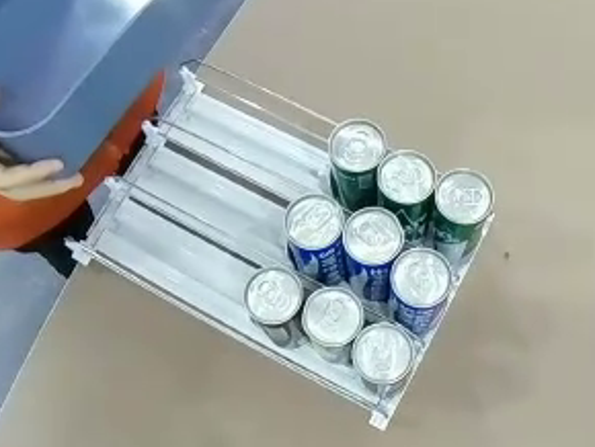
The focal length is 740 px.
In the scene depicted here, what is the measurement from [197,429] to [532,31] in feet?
1.938

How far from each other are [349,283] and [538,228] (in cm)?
22.3

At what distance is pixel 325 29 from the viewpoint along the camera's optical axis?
857 millimetres

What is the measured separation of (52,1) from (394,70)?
389mm

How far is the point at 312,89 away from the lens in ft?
2.728

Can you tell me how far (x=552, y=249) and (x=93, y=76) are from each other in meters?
0.493

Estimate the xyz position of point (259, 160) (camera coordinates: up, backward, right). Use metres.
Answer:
(0.068, -0.800, -0.042)

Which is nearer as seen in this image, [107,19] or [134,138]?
[107,19]

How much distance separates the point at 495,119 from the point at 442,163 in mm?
82

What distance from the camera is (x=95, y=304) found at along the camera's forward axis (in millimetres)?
771

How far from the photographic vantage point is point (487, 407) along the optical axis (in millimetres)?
696

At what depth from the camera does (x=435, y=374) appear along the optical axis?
28.04 inches

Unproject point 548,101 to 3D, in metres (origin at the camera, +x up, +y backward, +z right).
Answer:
(0.143, -0.801, 0.283)

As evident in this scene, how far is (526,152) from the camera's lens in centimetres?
78.1

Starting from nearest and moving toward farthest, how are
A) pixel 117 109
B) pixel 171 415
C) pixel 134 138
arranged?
pixel 117 109, pixel 171 415, pixel 134 138

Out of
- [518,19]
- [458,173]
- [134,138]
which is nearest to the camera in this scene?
[458,173]

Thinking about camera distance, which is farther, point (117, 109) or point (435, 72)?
point (435, 72)

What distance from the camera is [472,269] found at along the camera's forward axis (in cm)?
74.3

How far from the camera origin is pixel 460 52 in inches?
32.71

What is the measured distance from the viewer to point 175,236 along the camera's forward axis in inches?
30.69

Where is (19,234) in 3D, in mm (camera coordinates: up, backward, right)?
(-10, -908, -360)

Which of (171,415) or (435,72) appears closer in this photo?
(171,415)

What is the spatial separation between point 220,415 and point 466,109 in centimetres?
42.5
